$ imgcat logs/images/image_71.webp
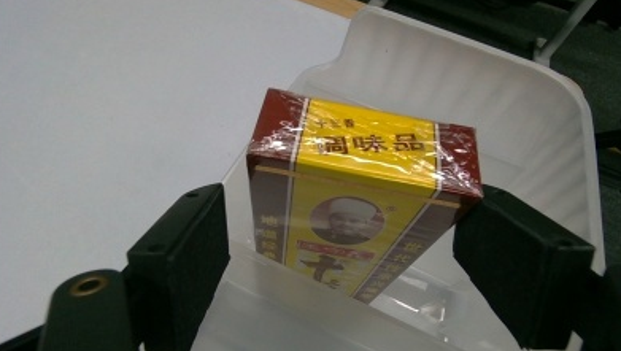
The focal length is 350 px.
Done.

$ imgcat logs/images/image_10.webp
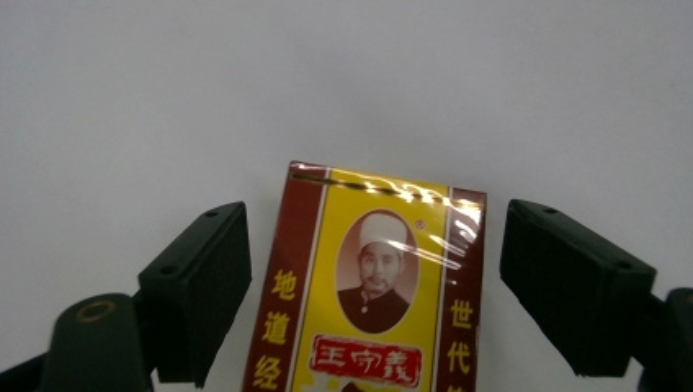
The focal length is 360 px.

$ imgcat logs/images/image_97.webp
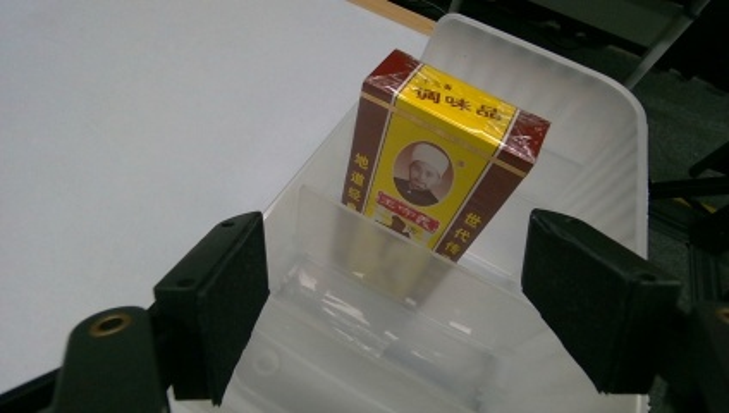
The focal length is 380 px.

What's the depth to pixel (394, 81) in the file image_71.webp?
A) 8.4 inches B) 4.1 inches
A

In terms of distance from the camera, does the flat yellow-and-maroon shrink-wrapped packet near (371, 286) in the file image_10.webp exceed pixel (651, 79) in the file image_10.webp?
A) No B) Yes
A

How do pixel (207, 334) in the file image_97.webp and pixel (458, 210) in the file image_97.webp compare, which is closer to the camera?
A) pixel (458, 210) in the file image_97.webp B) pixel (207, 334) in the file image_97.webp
B

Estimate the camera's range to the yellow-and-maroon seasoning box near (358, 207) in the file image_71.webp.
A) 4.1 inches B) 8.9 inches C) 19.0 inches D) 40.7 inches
A

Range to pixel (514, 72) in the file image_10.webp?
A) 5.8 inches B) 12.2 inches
A

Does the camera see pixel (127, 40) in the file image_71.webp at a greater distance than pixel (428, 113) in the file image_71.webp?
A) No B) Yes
B

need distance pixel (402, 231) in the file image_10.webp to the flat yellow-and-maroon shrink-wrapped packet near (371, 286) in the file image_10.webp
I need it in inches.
0.7 inches.

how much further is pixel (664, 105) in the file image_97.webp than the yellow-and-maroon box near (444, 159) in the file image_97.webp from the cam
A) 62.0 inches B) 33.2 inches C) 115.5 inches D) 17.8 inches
A

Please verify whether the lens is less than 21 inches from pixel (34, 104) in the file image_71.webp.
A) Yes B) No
A

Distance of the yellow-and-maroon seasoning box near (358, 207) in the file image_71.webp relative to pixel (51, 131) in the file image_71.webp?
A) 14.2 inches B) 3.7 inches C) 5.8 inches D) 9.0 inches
D

